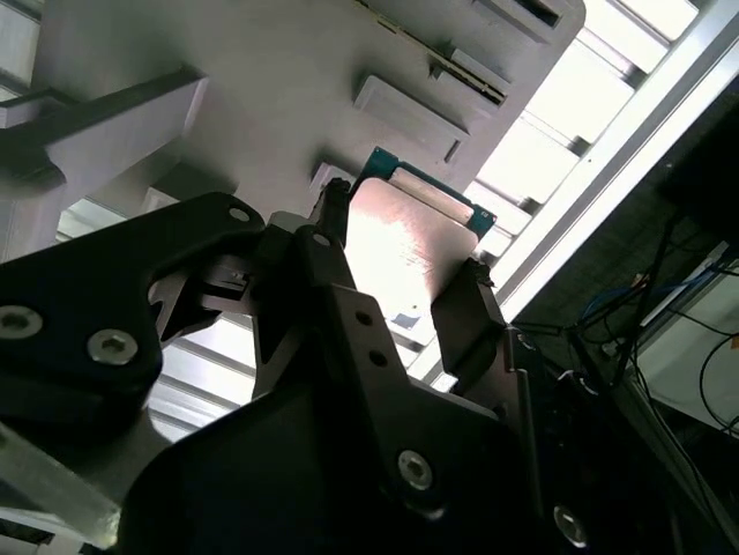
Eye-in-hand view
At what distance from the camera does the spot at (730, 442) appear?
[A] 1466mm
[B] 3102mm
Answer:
A
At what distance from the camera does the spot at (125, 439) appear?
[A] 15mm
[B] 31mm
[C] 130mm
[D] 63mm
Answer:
D
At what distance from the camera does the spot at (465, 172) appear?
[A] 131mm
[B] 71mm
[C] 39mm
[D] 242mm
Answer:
D
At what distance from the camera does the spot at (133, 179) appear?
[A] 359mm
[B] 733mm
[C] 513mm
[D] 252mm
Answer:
D
